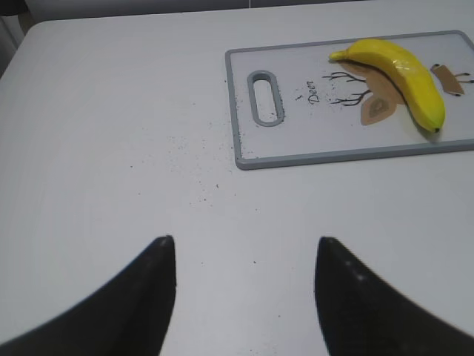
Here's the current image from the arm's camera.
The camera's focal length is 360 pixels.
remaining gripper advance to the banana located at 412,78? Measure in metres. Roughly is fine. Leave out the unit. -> 0.35
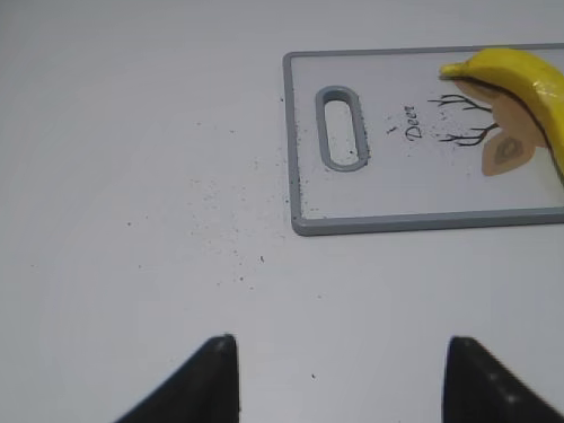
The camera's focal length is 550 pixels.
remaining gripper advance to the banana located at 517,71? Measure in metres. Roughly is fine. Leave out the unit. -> 0.41
